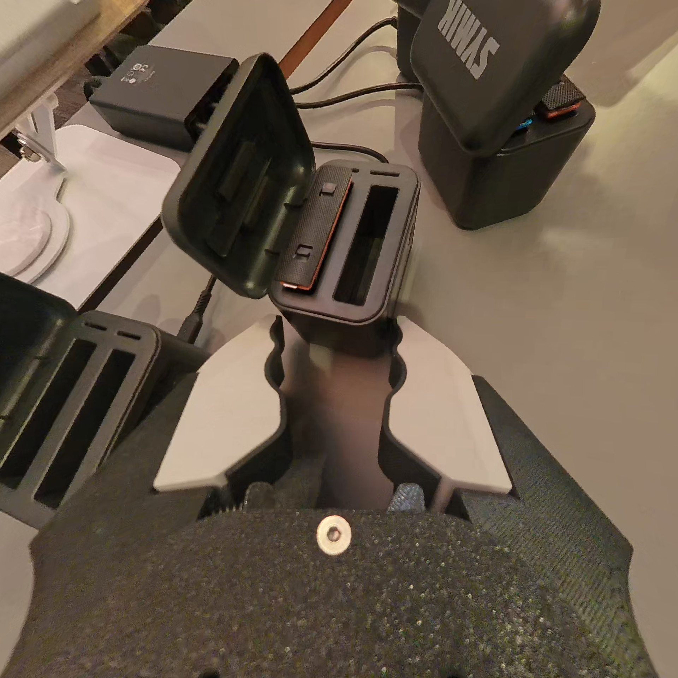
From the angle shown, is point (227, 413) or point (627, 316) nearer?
point (227, 413)

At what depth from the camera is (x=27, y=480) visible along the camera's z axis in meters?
0.100

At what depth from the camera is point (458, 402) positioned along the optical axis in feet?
0.268

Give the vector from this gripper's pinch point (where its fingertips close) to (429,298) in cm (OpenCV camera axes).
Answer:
(5.0, -1.2, 0.9)

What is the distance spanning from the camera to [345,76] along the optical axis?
221 mm

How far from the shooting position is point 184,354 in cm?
12.5

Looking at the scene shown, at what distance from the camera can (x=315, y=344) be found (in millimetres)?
153

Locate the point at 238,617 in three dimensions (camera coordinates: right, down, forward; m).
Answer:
(-0.014, 0.039, 0.040)

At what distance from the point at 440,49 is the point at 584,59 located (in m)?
0.154

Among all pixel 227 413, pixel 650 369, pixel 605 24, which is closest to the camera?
pixel 227 413

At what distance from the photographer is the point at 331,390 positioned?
0.474 ft

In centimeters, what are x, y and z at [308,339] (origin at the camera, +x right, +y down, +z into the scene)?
(-1.6, 0.0, 14.5)

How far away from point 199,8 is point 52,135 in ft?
0.779

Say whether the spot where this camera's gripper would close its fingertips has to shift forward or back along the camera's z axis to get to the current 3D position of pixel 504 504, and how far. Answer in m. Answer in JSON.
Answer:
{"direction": "back", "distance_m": 0.085}

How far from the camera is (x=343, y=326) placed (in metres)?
0.109

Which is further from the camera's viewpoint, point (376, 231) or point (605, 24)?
point (605, 24)

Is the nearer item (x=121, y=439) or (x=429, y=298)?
(x=121, y=439)

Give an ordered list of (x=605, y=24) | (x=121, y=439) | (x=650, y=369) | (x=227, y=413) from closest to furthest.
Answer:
(x=227, y=413) < (x=121, y=439) < (x=650, y=369) < (x=605, y=24)

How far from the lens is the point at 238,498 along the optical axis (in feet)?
0.215

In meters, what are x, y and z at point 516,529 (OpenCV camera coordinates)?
(0.034, 0.036, 0.054)

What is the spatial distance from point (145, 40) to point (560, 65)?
8.287ft

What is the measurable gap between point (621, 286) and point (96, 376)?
0.776 feet

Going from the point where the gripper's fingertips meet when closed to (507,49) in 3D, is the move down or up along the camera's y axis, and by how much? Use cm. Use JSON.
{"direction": "up", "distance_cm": 8.6}

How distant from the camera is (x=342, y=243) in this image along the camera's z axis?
0.114 meters

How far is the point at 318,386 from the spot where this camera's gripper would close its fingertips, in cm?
3.5

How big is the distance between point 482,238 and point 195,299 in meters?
0.172

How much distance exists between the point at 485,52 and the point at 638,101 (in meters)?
0.153
